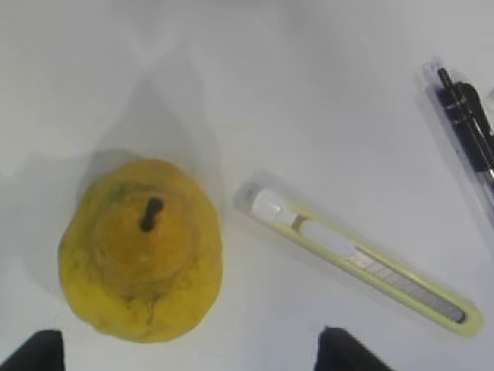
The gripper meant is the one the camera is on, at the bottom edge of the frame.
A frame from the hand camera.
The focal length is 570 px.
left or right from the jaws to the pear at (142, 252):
left
